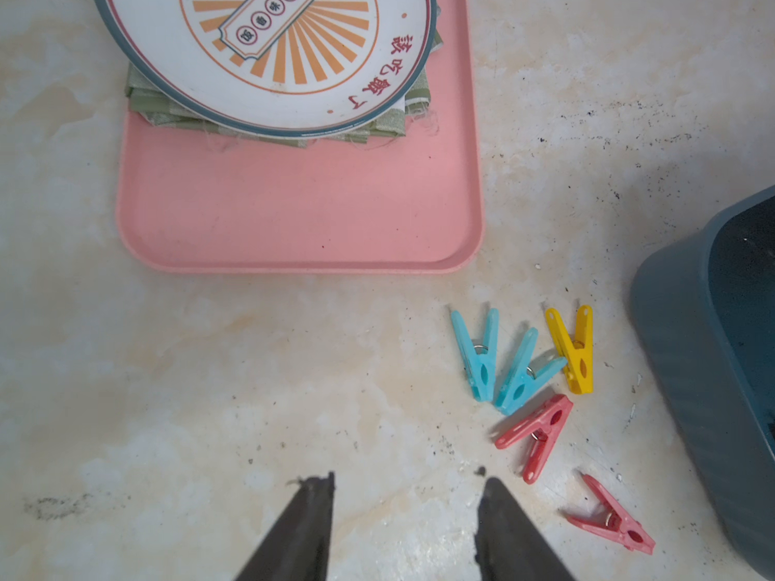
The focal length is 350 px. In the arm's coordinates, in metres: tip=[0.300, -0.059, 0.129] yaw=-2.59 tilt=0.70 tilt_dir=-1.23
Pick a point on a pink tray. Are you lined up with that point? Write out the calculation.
Pink tray: pixel (226, 205)
Spot straight below the gripper: (359, 422)
Gap right in the image ≈ -0.084 m
Gap up in the image ≈ 0.121 m
Image right, in the arm's axes = (cos(yaw), sin(yaw)) = (cos(-2.59), sin(-2.59)) = (-0.852, -0.524)
Image up, in the arm's axes = (-sin(yaw), cos(yaw)) = (0.524, -0.852)
Move = gap right · image right + gap up · image up = -0.084 · (-0.852, -0.524) + 0.121 · (0.524, -0.852) = (0.135, -0.059) m
Goal = tip + move = (0.300, -0.059) + (0.135, -0.059) = (0.435, -0.118) m
Length of the move = √(0.135² + (-0.059)²) = 0.147 m
Lined up (within 0.02 m)? 0.147 ≥ 0.02, so no
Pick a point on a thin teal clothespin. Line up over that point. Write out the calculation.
Thin teal clothespin: pixel (479, 363)
Spot straight below the gripper: (359, 422)
Gap right in the image ≈ 0.072 m
Gap up in the image ≈ 0.031 m
Image right, in the arm's axes = (cos(yaw), sin(yaw)) = (cos(-2.59), sin(-2.59)) = (-0.852, -0.524)
Image up, in the arm's axes = (-sin(yaw), cos(yaw)) = (0.524, -0.852)
Move = gap right · image right + gap up · image up = 0.072 · (-0.852, -0.524) + 0.031 · (0.524, -0.852) = (-0.045, -0.064) m
Goal = tip + move = (0.300, -0.059) + (-0.045, -0.064) = (0.255, -0.123) m
Length of the move = √((-0.045)² + (-0.064)²) = 0.078 m
Already lined up (within 0.02 m)? 0.078 ≥ 0.02, so no
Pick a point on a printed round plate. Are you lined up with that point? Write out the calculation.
Printed round plate: pixel (289, 47)
Spot straight below the gripper: (359, 422)
Gap right in the image ≈ -0.050 m
Gap up in the image ≈ 0.216 m
Image right, in the arm's axes = (cos(yaw), sin(yaw)) = (cos(-2.59), sin(-2.59)) = (-0.852, -0.524)
Image up, in the arm's axes = (-sin(yaw), cos(yaw)) = (0.524, -0.852)
Move = gap right · image right + gap up · image up = -0.050 · (-0.852, -0.524) + 0.216 · (0.524, -0.852) = (0.156, -0.158) m
Goal = tip + move = (0.300, -0.059) + (0.156, -0.158) = (0.456, -0.217) m
Length of the move = √(0.156² + (-0.158)²) = 0.222 m
Lined up (within 0.02 m)? 0.222 ≥ 0.02, so no
